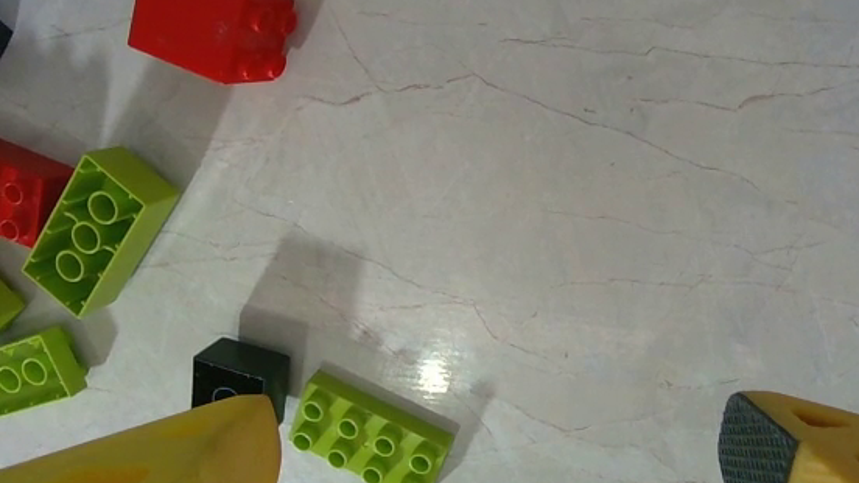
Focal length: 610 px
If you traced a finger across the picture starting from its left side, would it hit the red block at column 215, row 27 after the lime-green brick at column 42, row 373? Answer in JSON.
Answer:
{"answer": "yes"}
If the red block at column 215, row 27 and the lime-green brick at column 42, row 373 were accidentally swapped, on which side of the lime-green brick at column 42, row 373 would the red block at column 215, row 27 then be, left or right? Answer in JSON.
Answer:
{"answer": "left"}
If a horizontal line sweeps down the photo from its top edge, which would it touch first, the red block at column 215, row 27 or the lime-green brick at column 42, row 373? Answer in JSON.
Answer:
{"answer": "the red block"}
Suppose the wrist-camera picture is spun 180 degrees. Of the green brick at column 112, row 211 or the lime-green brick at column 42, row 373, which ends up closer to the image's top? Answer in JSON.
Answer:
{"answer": "the lime-green brick"}
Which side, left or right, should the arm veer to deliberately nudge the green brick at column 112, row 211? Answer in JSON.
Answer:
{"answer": "left"}
